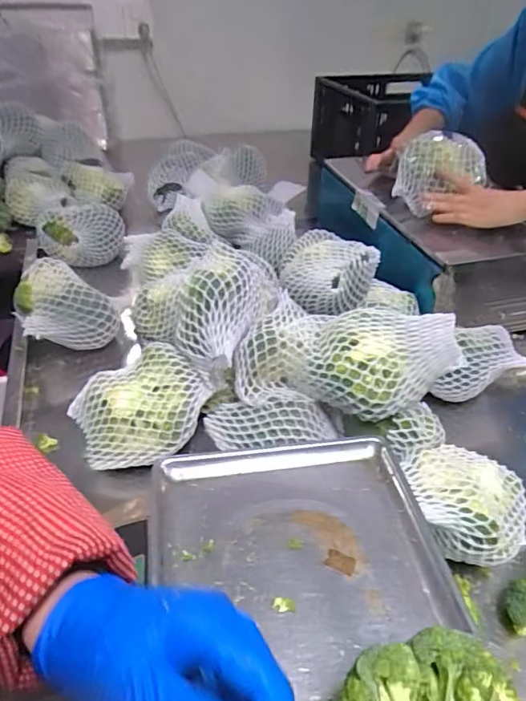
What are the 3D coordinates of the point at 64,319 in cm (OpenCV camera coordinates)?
(-29.9, -4.7, 75.4)

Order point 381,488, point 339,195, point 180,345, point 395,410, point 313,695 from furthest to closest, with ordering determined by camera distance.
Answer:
1. point 339,195
2. point 180,345
3. point 395,410
4. point 381,488
5. point 313,695

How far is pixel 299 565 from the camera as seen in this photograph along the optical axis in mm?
428

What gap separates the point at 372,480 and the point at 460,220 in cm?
51.6

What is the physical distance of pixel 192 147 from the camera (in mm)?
1250

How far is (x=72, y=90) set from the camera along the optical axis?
4.730ft

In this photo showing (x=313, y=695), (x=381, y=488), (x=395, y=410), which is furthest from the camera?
(x=395, y=410)

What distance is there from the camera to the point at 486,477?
0.51 meters

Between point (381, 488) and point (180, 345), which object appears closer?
point (381, 488)

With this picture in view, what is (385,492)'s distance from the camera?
0.49 meters

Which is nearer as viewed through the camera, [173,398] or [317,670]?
[317,670]

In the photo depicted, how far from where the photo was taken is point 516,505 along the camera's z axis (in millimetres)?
535

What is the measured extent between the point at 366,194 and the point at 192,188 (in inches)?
16.03

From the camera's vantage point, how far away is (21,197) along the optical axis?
1.11 metres

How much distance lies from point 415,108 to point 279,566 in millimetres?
1068

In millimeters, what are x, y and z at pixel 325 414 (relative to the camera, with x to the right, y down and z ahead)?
(76, 77, 606)

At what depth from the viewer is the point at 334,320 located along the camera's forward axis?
60.1cm

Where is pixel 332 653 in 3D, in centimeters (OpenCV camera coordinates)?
(5.2, 22.7, 37.5)

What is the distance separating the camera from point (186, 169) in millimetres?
1164

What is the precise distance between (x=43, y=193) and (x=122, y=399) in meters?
0.72

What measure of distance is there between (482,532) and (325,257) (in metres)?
0.36

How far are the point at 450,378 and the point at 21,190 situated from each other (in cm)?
98.2

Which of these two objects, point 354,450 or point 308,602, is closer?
point 308,602
